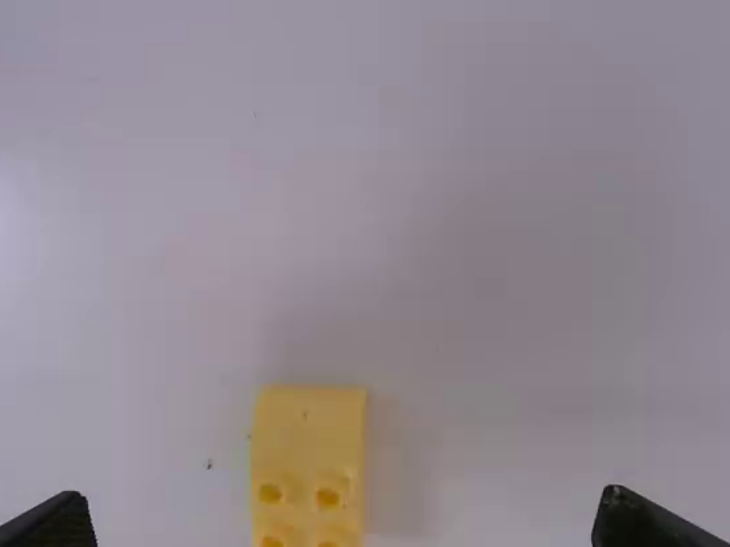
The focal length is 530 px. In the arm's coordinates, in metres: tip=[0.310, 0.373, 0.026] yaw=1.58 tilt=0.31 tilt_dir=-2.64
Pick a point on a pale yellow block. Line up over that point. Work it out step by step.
Pale yellow block: pixel (307, 467)
Going straight down, the gripper lands at: (366, 430)
Error right in the image ≈ -0.015 m
Error up in the image ≈ -0.009 m
Image right, in the arm's axes = (cos(yaw), sin(yaw)) = (cos(1.58), sin(1.58)) = (-0.009, 1.000)
Image up, in the arm's axes = (-sin(yaw), cos(yaw)) = (-1.000, -0.009)
Move = error right × image right + error up × image up = -0.015 × (-0.009, 1.000) + (-0.009) × (-1.000, -0.009) = (0.009, -0.015) m
New position = tip + move = (0.310, 0.373) + (0.009, -0.015) = (0.319, 0.358) m
Length of the move = √(0.009² + (-0.015)²) = 0.017 m
Lined up to begin with (within 0.02 m)? 0.017 < 0.02, so yes
